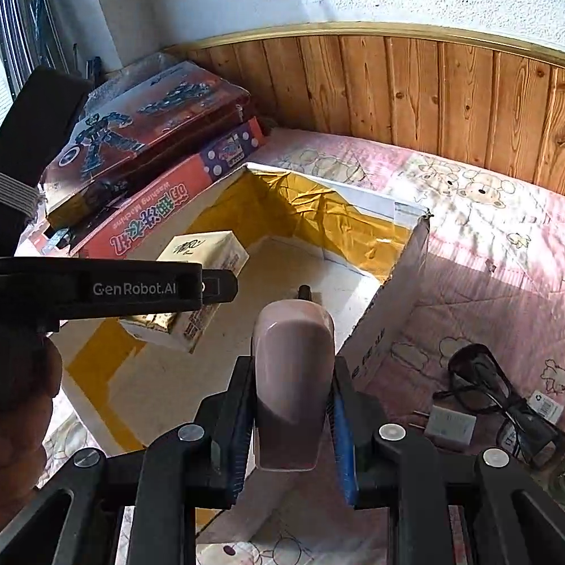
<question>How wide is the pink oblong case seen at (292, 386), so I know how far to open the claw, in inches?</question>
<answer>0.9 in</answer>
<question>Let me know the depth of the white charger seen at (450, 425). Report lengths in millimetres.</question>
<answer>247 mm</answer>
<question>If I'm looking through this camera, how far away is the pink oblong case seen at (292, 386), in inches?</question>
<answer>3.9 in</answer>
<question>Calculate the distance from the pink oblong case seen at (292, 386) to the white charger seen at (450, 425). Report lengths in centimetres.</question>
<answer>21.9 cm</answer>
